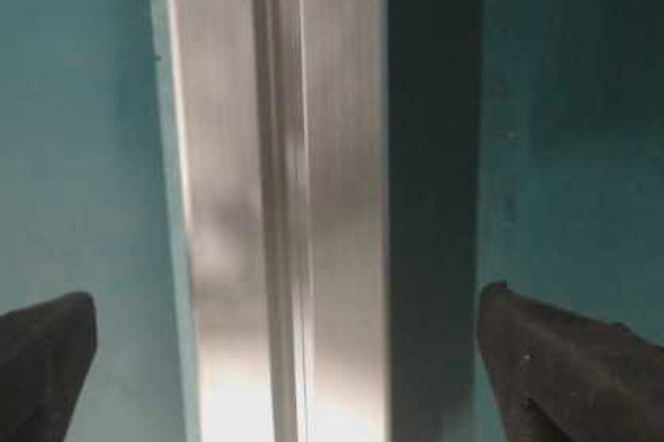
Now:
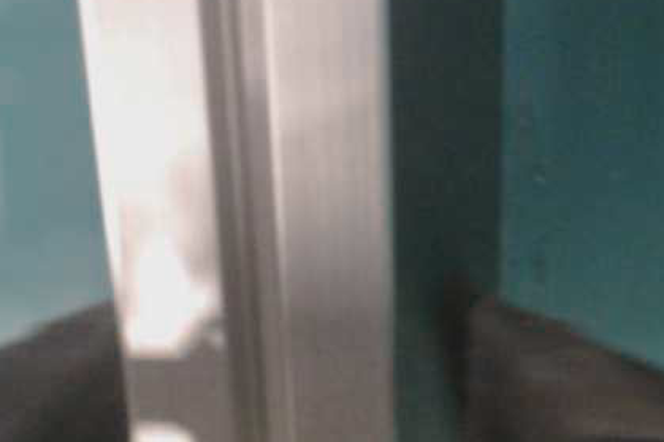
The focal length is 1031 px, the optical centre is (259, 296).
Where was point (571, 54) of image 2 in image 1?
[535, 34]
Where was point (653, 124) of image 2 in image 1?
[601, 92]
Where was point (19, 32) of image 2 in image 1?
[91, 10]
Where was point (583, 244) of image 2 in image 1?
[544, 190]
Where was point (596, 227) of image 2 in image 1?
[555, 176]
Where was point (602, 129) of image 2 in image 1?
[560, 95]
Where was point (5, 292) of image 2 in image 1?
[72, 223]
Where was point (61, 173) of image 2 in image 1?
[121, 125]
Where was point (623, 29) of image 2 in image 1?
[577, 15]
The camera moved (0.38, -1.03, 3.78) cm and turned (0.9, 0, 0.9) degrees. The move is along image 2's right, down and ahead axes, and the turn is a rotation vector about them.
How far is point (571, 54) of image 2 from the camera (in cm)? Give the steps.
Match in image 1: (535, 34)
Lens distortion: small
With the camera's turn undone = (535, 34) rotated by (-0.9, 0, -0.9) degrees = (530, 47)
Shift in x = 530 − 571 = -41 px
Pixels from centre = 530 − 259 = 271 px
Depth = (focal length × move right − pixels from centre × move ahead) ÷ shift = (1031 × 0.38 − 271 × 3.78) ÷ (-41) = (391.78 − 1024.38) ÷ (-41) = -632.6 ÷ (-41) = 15.4 cm
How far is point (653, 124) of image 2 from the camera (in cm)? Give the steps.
Match in image 1: (601, 92)
Lens distortion: small
With the camera's turn undone = (601, 92) rotated by (-0.9, 0, -0.9) degrees = (597, 103)
Shift in x = 597 − 653 = -56 px
Pixels from centre = 597 − 259 = 338 px
Depth = (focal length × move right − pixels from centre × move ahead) ÷ shift = (1031 × 0.38 − 338 × 3.78) ÷ (-56) = (391.78 − 1277.64) ÷ (-56) = -885.86 ÷ (-56) = 15.8 cm
